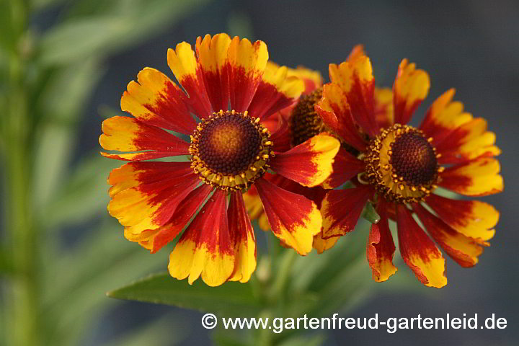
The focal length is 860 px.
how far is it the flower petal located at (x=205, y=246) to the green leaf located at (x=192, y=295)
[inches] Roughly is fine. approximately 1 inch
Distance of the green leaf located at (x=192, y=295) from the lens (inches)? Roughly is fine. approximately 8 inches
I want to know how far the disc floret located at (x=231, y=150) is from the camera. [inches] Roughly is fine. approximately 7 inches
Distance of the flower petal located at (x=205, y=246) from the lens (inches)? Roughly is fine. approximately 7 inches
